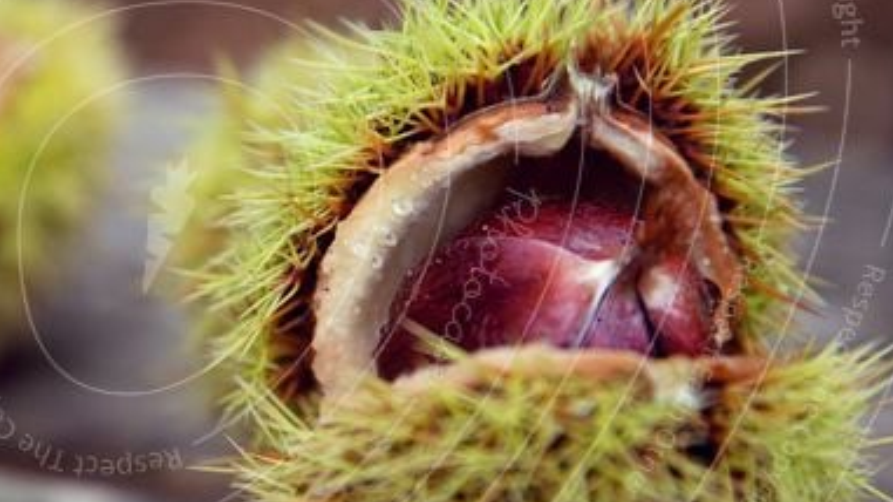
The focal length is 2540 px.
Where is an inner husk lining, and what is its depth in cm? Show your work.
Pixel: (472, 193)
Endpoints: (317, 277), (678, 151)
Apparent size = √((678 - 317)² + (277 - 151)²) = 382 px
Actual size ≈ 3.3 cm
Depth = focal length × actual size / apparent size = 2540 × 3.3 / 382 = 21.9 cm
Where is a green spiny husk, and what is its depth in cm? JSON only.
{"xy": [540, 456], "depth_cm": 20.4}
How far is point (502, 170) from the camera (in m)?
0.226
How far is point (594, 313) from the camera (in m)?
0.213
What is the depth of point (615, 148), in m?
0.221
